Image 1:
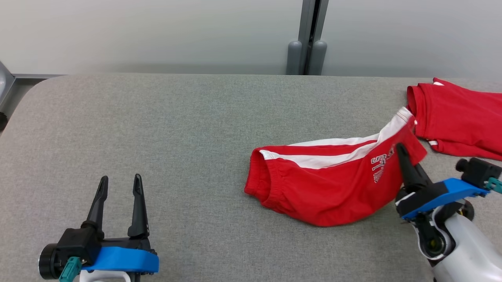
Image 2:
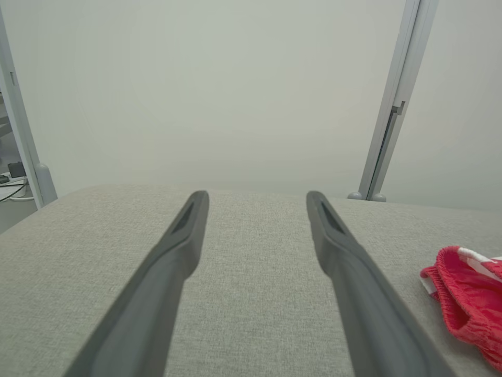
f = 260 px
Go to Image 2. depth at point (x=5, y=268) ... 11.1 inches
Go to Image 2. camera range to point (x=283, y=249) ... 12.1 inches
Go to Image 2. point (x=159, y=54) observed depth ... 25.1 inches
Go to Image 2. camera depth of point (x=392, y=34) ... 21.8 inches
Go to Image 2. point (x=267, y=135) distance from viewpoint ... 27.6 inches
